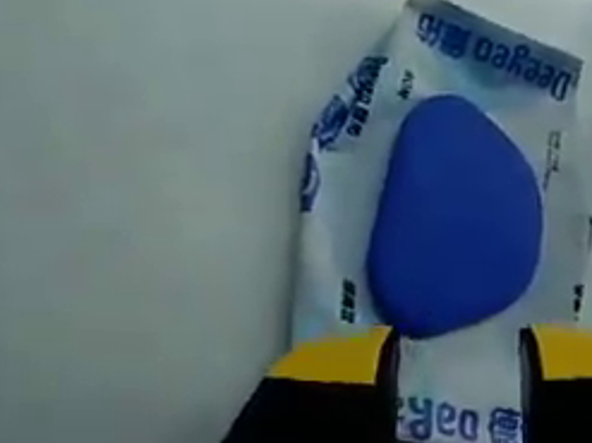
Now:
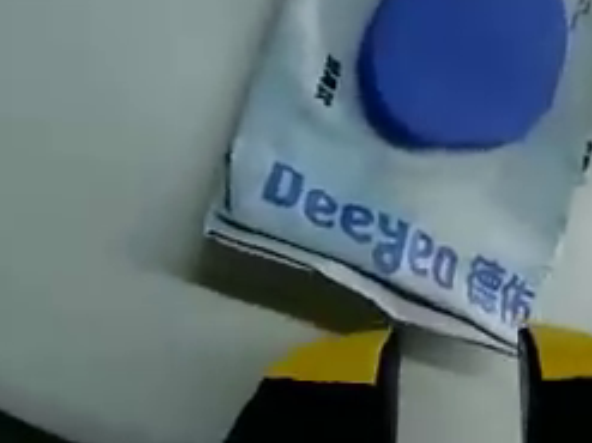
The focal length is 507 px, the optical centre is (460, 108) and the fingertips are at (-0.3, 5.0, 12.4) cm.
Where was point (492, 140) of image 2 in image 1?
[491, 309]
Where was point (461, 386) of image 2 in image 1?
out of view
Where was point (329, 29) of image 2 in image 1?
[339, 258]
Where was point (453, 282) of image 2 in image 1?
[477, 434]
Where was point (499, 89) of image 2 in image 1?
[489, 265]
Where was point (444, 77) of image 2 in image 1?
[442, 270]
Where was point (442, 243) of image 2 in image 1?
[463, 407]
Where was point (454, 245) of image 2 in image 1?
[473, 406]
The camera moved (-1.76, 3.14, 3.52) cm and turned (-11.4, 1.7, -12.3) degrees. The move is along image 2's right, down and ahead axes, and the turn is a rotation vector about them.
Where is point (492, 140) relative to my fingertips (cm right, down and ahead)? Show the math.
In image 1: (491, 309)
Lens distortion: too large to triangulate
Depth by eye ≈ 16.5 cm
Right of the camera = (x - centre x) * depth / focal length = (492 - 460) * 16.5 / 507 = 1.0 cm
Down from the camera = (y - centre y) * depth / focal length = (140 - 108) * 16.5 / 507 = 1.0 cm
From the fingertips = (right, down, depth) - fingertips = (1.0, 1.0, 16.5) - (-0.3, 5.0, 12.4) = (1.3, -4.0, 4.1) cm
If I closed now, would that point be between the fingertips? no
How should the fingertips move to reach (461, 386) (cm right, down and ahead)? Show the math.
In image 1: out of view, so can't triangulate
Depth by eye ≈ 14.1 cm
Right of the camera ≈ 0.0 cm
Down from the camera ≈ 8.7 cm
From the fingertips = (right, down, depth) - fingertips = (0.0, 8.7, 14.1) - (-0.3, 5.0, 12.4) = (0.3, 3.7, 1.7) cm
If I closed now, would that point be between the fingertips? no
